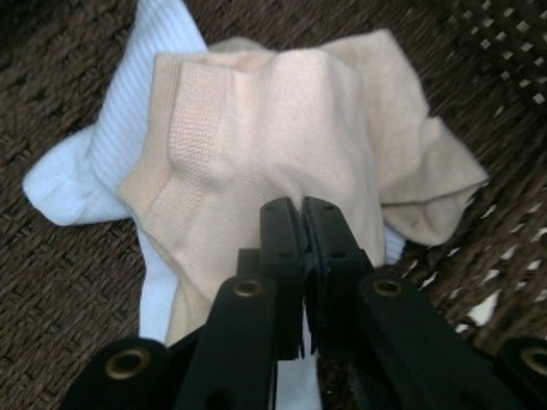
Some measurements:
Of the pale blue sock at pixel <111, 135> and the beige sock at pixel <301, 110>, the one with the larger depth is the pale blue sock.
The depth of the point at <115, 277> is 18 centimeters.
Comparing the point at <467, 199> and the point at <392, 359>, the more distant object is the point at <467, 199>.
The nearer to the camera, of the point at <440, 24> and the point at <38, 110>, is the point at <38, 110>.
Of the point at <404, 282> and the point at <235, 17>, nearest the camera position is the point at <404, 282>.
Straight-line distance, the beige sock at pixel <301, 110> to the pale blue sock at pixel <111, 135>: 8 centimeters.
